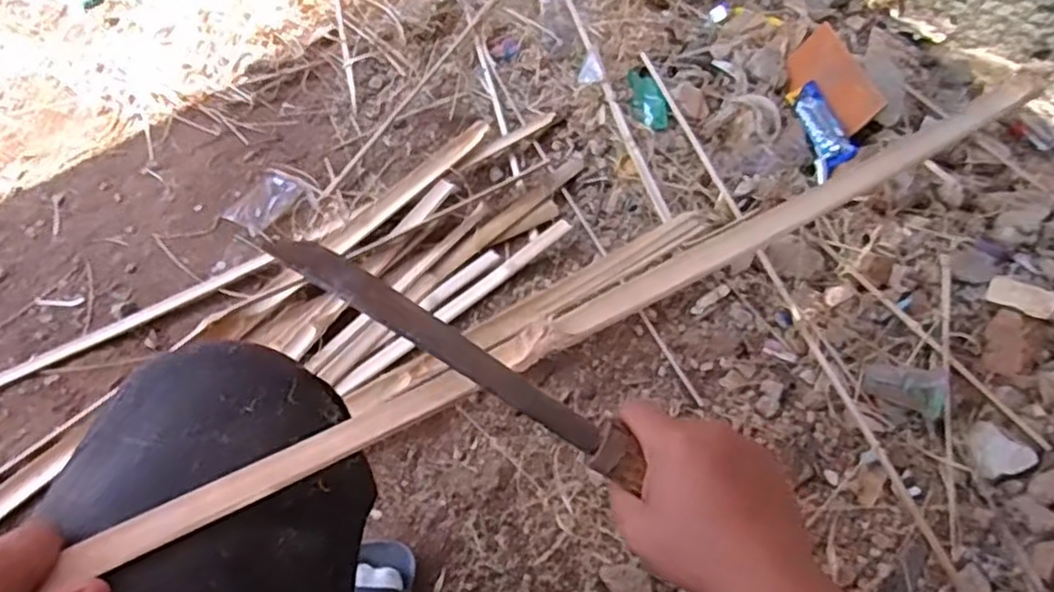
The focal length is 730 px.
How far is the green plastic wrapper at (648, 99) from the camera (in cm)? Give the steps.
Opposite edges: (633, 69), (659, 131)
Real span ≈ 10.6 cm
Span in pixels = √((659 - 633)² + (131 - 69)²) = 67 px
Distance = focal length · real span / span in pixels = 730 · 10.6 / 67 = 115.5 cm
